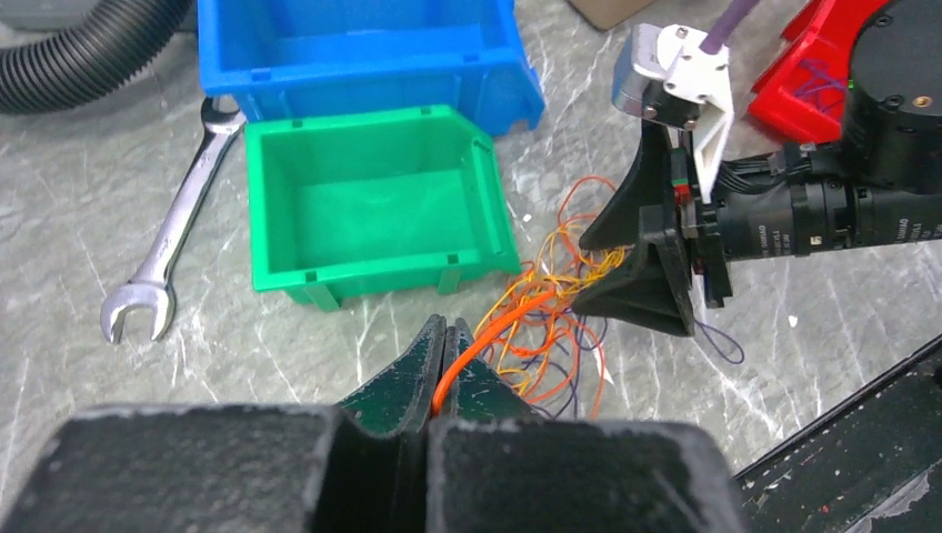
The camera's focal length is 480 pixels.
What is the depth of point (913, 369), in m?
0.40
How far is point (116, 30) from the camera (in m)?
0.34
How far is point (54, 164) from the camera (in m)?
0.38
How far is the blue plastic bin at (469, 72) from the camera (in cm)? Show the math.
Real size ≈ 21.3 cm
Edge pixels: (200, 67), (529, 67)
Size in the image = 529 - 200 = 329 px
Distance = focal length * real size / size in the image = 480 * 21.3 / 329 = 31.1 cm
